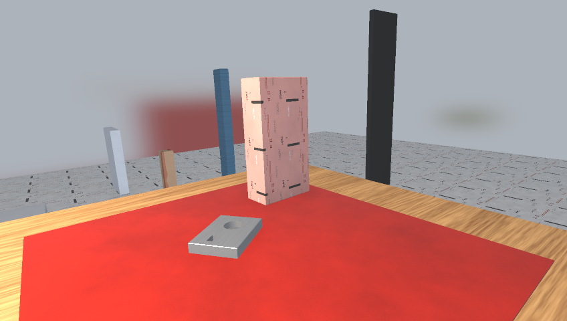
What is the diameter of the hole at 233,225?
Around 0.019 metres
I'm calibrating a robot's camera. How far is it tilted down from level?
Around 13 deg
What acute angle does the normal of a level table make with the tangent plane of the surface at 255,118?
Around 0 deg
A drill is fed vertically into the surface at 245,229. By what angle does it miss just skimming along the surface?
Around 89 deg
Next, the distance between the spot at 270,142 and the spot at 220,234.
Around 0.131 metres
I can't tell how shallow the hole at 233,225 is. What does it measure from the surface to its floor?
Around 0.007 metres
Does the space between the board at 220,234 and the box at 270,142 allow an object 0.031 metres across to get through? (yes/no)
Yes
